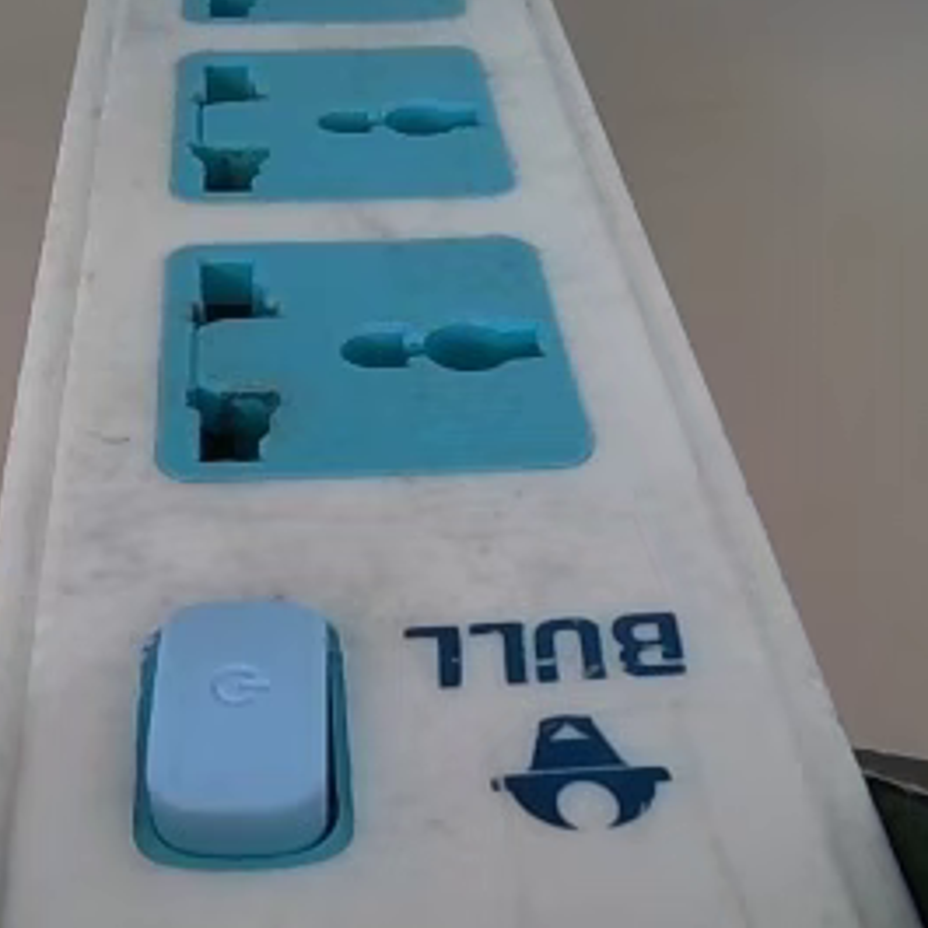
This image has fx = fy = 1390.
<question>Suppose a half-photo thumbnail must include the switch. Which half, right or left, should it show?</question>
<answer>left</answer>
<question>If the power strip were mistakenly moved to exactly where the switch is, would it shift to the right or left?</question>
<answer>left</answer>
